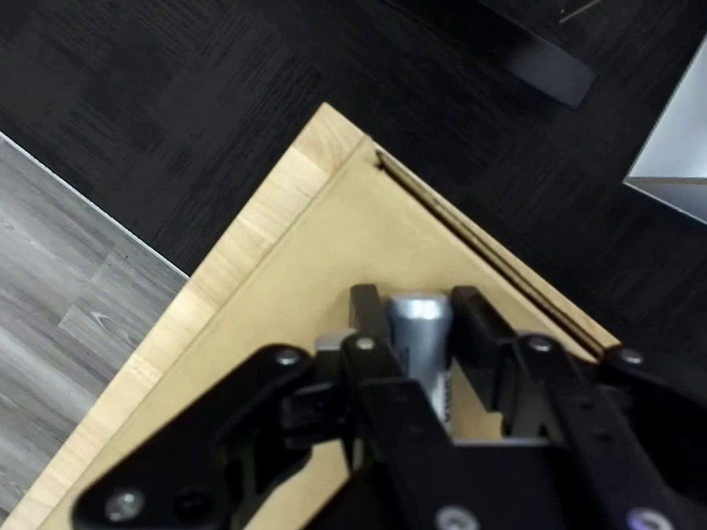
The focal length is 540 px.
Operator: distance from the spot at pixel 23,245 to the spot at pixel 529,456?
1. 1.26 m
2. 1.94 m
3. 2.98 m
4. 0.82 m
Robot: 1. 1.26 m
Operator: How far is the spot at pixel 23,245 from where the picture was taken?
1. 0.26 m
2. 0.68 m
3. 1.11 m
4. 0.42 m
Robot: 3. 1.11 m
Operator: Checking: how far is the spot at pixel 346,67 from my camera right now?
1. 0.76 m
2. 0.53 m
3. 1.07 m
Robot: 3. 1.07 m
Operator: Could you estimate how far the spot at pixel 12,252 is from the camera?
1. 0.55 m
2. 2.28 m
3. 1.12 m
Robot: 3. 1.12 m
